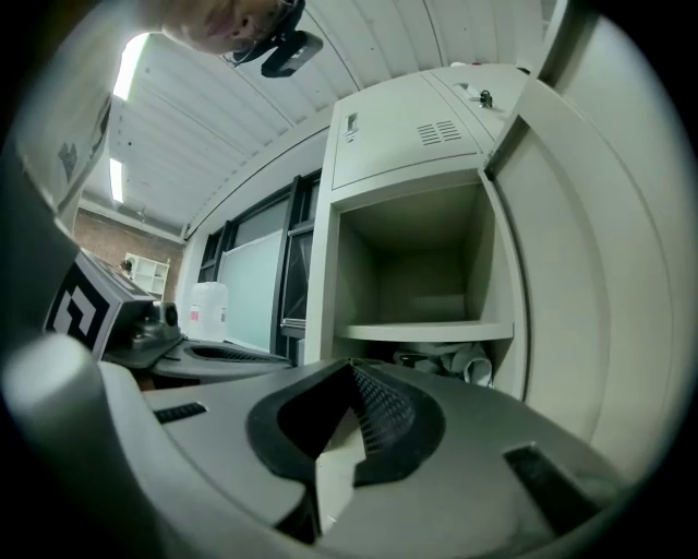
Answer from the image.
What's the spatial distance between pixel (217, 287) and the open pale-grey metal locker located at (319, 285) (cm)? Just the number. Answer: 110.4
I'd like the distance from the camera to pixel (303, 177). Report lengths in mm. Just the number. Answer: 1545
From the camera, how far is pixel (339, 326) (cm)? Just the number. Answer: 27.3
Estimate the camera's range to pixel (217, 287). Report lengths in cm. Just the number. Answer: 94.0
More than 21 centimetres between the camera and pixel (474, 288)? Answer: Yes
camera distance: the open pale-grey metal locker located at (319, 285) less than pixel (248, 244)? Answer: Yes
